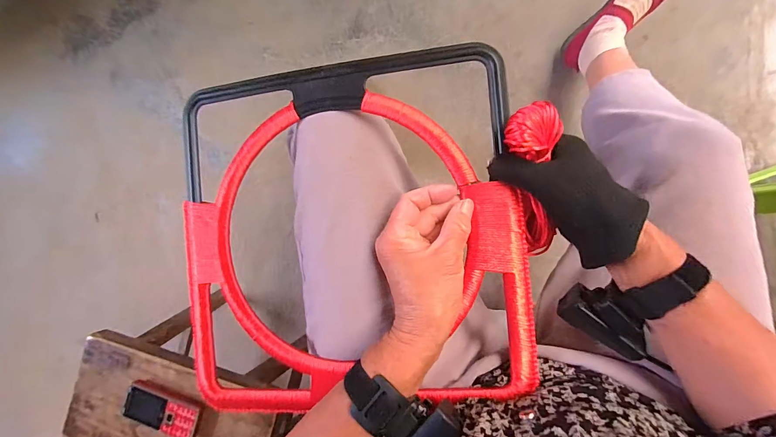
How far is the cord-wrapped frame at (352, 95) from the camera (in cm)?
32.4
